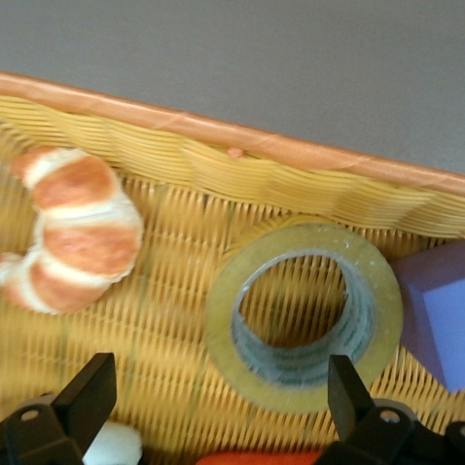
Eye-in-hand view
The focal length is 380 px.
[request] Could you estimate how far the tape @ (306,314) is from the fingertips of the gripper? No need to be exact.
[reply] roughly 11 cm
